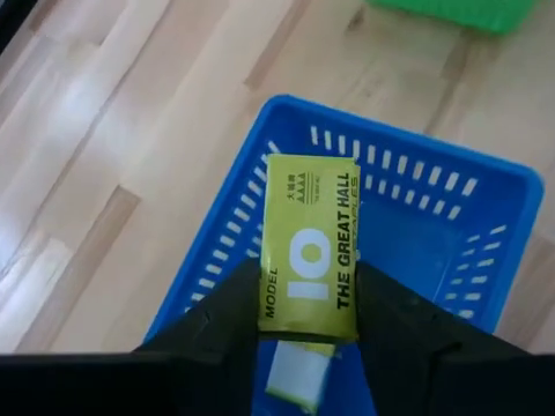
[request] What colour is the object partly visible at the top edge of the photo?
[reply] Bright green
[request] Estimate the depth separation of the spot at pixel column 187, row 186 relative to the spot at pixel column 289, row 102.
[reply] Depth difference is 9cm.
[request] Can you tell how far the yellow staple box at column 311, row 249 is from the camera?
[reply] It's 10cm away.
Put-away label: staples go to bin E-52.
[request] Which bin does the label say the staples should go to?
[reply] E-52
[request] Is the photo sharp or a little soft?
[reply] A little soft
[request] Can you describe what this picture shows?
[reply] A dark gripper holds a small yellow box of staples above a blue plastic basket on a wooden surface, with part of a green object at the top edge.
